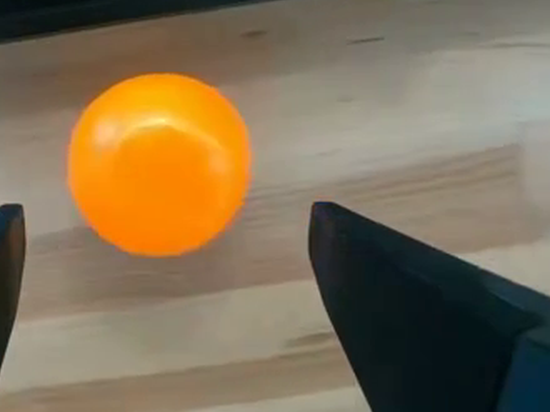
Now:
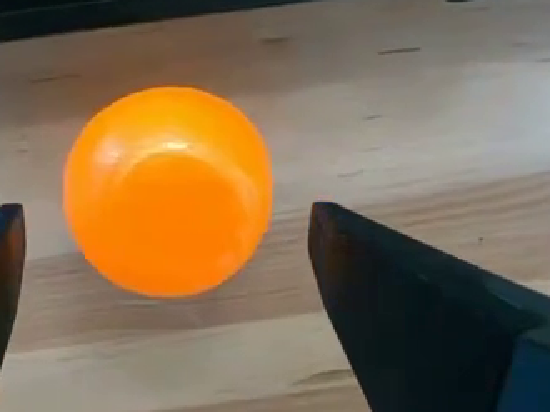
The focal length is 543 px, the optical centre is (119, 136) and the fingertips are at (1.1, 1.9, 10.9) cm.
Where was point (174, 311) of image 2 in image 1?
[171, 280]
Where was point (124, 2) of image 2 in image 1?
[116, 3]
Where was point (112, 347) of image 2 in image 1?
[114, 315]
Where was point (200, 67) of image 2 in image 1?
[187, 60]
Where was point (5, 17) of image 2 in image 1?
[13, 18]
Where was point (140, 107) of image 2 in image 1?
[131, 91]
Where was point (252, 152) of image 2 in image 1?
[231, 128]
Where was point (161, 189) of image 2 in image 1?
[150, 161]
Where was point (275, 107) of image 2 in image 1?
[257, 93]
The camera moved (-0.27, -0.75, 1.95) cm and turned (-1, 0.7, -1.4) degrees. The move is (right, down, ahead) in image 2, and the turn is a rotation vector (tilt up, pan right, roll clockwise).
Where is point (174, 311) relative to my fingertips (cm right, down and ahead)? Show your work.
In image 1: (171, 280)
Lens distortion: small
Corrected for the turn = (171, 280) rotated by (1, -0.7, 1.4) degrees = (161, 271)
Disparity in y = 271 − 311 = -40 px
Pixels from centre = 271 − 136 = 135 px
Depth = (focal length × move down − pixels from centre × move ahead) / disparity = (543 × (-0.75) − 135 × 1.95) / (-40) = (-407.25 − 263.25) / (-40) = -670.5 / (-40) = 16.8 cm
Right of the camera = (x − centre x) × depth / focal length = (174 − 119) × 16.8 / 543 = 1.7 cm
Down from the camera = (y − centre y) × depth / focal length = (311 − 136) × 16.8 / 543 = 5.4 cm
From the fingertips = (right, down, depth) − fingertips = (1.7, 5.4, 16.8) − (1.1, 1.9, 10.9) = (0.6, 3.5, 5.9) cm
Would the fingertips close on that exact spot? no
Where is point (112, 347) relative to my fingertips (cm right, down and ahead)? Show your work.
In image 1: (114, 315)
Lens distortion: small
Corrected for the turn = (114, 315) rotated by (1, -0.7, 1.4) degrees = (103, 304)
Disparity in y = 304 − 347 = -43 px
Pixels from centre = 304 − 136 = 168 px
Depth = (focal length × move down − pixels from centre × move ahead) / disparity = (543 × (-0.75) − 168 × 1.95) / (-43) = (-407.25 − 327.6) / (-43) = -734.85 / (-43) = 17.1 cm
Right of the camera = (x − centre x) × depth / focal length = (112 − 119) × 17.1 / 543 = -0.2 cm
Down from the camera = (y − centre y) × depth / focal length = (347 − 136) × 17.1 / 543 = 6.6 cm
From the fingertips = (right, down, depth) − fingertips = (-0.2, 6.6, 17.1) − (1.1, 1.9, 10.9) = (-1.3, 4.7, 6.2) cm
Would the fingertips close on that exact spot? no
